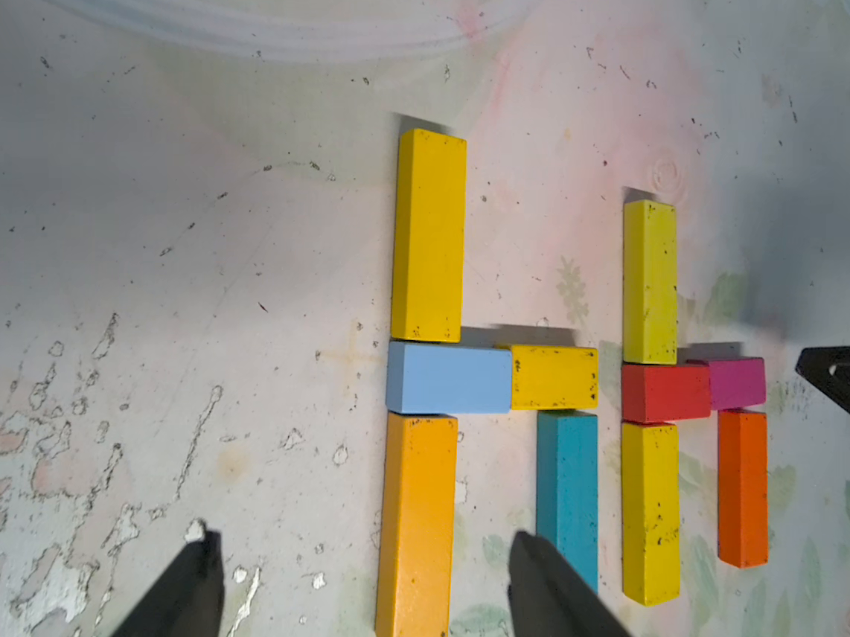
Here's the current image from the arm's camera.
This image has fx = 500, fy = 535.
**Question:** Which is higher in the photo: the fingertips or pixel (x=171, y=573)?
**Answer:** the fingertips

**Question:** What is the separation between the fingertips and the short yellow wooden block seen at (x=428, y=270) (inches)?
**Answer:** about 5.5 in

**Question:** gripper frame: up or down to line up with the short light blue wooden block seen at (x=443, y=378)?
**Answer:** down

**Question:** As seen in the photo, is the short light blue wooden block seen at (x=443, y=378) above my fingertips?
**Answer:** yes

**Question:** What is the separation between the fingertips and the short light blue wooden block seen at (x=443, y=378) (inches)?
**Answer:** about 5.2 in

